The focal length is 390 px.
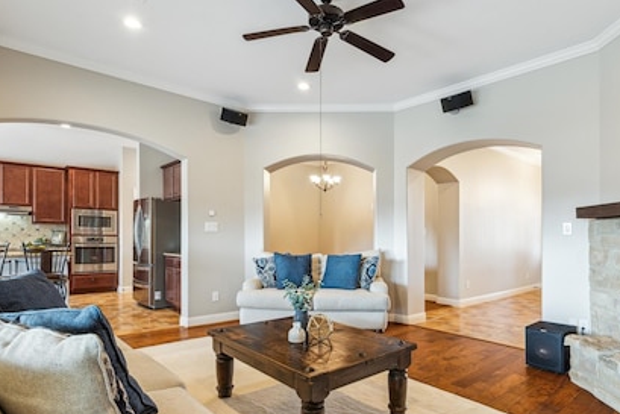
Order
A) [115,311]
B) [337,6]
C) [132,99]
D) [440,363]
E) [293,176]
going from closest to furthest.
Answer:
[337,6]
[440,363]
[132,99]
[115,311]
[293,176]

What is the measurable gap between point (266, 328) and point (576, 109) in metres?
3.47

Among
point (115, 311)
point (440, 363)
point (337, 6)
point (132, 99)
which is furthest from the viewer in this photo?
point (115, 311)

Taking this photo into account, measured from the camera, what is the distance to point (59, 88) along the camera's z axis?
4.15 metres

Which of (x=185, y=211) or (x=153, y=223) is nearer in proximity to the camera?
(x=185, y=211)

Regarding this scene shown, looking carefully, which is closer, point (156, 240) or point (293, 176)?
point (156, 240)

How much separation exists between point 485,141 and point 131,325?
500cm

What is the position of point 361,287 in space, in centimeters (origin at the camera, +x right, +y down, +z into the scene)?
(65, 100, 471)

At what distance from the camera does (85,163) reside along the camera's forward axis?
27.7ft

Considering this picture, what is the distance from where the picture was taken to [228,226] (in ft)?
17.5

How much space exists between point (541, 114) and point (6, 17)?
490 centimetres

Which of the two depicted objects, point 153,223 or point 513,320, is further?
point 153,223

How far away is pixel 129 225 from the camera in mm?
8218

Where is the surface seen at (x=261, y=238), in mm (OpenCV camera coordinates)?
(-635, 451, 5378)

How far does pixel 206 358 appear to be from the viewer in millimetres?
3727

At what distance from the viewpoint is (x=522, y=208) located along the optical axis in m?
7.60

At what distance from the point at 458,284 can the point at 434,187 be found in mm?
1774

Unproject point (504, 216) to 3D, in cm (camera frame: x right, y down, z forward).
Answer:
(375, 19, 721)

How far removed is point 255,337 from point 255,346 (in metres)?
0.21

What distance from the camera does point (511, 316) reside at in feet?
17.7

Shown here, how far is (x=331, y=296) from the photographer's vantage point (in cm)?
441

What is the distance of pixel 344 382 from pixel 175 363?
83.1 inches

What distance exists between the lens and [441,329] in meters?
4.73
